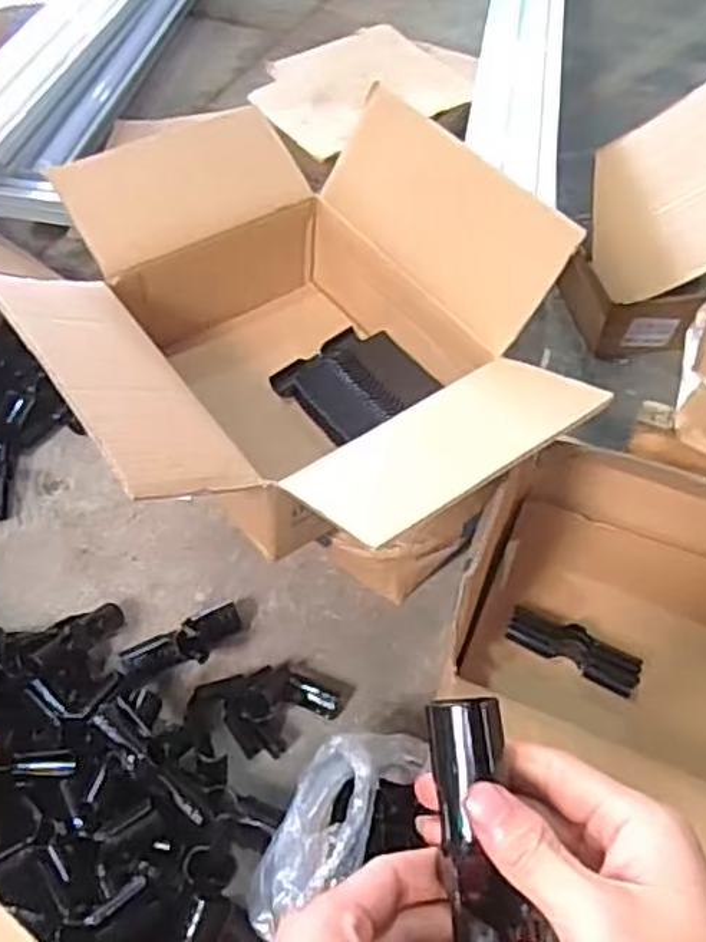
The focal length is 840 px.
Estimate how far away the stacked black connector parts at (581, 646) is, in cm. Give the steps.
Endpoints: (510, 615), (640, 681)
Real size ~ 14.5 cm
Size in the image = sqrt((640 - 510)**2 + (681 - 615)**2) = 146 px
Depth = focal length * real size / size in the image = 840 * 14.5 / 146 = 83.4 cm
